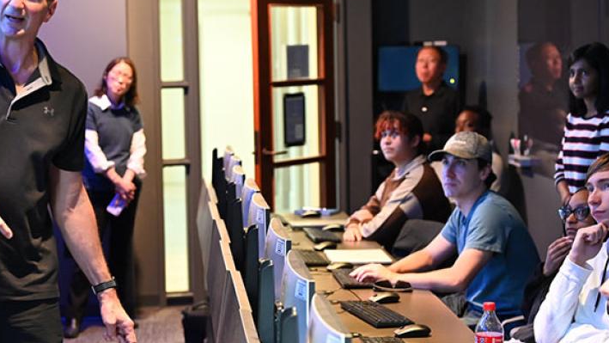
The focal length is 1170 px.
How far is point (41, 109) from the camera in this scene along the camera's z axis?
10.6 feet

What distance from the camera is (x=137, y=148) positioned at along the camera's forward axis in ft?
24.4

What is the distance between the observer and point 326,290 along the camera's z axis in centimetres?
463

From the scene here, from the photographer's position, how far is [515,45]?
790 cm

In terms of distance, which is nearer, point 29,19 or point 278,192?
point 29,19

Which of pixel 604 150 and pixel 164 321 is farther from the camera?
pixel 164 321

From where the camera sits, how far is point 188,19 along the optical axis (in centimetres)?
787

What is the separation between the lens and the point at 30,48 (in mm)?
3247

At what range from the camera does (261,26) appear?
769 cm

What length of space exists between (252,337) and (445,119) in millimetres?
5500

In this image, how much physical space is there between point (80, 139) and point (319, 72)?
16.2 ft

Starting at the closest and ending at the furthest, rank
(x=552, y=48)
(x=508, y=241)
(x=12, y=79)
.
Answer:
(x=12, y=79) → (x=508, y=241) → (x=552, y=48)

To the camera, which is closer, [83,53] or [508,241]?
[508,241]

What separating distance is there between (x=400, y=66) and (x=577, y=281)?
4933 mm

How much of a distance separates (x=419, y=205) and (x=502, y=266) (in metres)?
1.47

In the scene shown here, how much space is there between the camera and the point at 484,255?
15.3 feet

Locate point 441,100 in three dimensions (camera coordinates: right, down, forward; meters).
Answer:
(0.94, -0.49, 8.14)

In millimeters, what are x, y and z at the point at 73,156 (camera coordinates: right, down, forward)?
(-668, -42, 3362)

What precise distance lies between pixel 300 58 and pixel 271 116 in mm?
514

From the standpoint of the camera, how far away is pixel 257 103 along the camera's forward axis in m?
7.70

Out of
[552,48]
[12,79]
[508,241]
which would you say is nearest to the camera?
[12,79]

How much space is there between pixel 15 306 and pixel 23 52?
27.8 inches

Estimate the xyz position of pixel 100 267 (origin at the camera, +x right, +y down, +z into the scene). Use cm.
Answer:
(-60, 28, 342)
